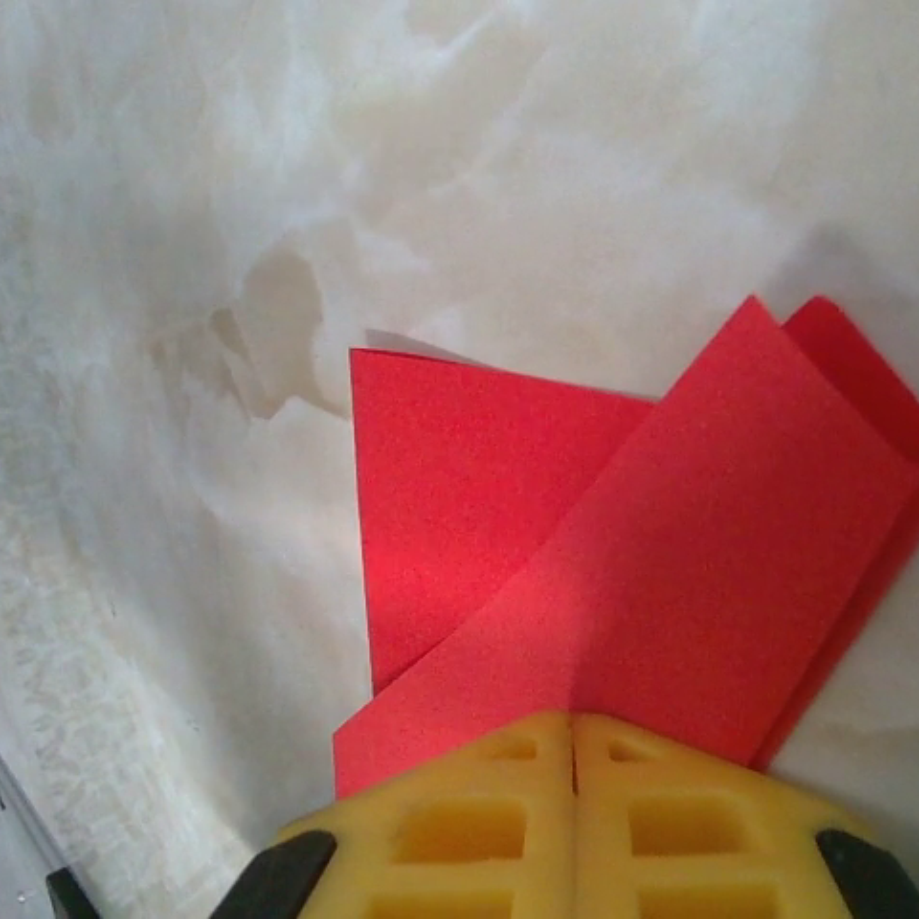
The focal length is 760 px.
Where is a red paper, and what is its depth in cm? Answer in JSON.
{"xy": [676, 604], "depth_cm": 7.7}
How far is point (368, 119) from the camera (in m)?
0.10
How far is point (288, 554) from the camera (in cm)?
14.0
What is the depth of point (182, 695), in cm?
20.4
